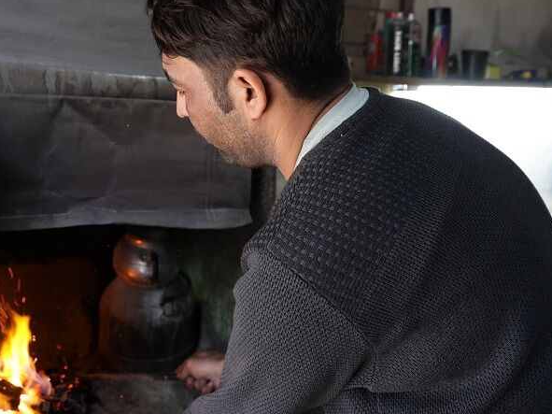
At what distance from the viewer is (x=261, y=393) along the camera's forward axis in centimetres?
116

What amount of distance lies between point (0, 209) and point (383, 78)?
2.21 m

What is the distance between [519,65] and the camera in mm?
4586

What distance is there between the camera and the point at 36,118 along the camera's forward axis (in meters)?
1.82

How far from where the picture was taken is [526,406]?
47.4 inches

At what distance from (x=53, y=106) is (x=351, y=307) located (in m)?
1.15

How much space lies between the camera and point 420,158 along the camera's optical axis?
1.17 m

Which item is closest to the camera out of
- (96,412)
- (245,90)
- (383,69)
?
(245,90)

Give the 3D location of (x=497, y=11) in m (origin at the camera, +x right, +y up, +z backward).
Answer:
(1.41, 1.26, -4.40)

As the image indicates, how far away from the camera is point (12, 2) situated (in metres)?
1.94

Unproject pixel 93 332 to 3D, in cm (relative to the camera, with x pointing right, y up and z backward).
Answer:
(-84, -57, -303)

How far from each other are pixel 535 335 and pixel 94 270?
7.04ft

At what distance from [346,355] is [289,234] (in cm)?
21

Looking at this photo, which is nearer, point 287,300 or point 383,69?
point 287,300

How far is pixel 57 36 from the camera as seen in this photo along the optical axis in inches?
76.1

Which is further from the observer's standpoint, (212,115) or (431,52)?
(431,52)

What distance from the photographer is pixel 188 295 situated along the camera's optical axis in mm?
2744

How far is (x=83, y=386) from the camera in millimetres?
2581

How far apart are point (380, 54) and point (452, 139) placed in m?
2.55

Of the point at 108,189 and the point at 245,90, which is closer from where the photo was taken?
the point at 245,90

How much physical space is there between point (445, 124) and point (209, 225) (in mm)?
1113

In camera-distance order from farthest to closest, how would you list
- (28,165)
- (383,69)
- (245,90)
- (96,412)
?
(383,69)
(96,412)
(28,165)
(245,90)

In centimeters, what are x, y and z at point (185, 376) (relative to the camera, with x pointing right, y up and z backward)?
(-28, -52, -207)
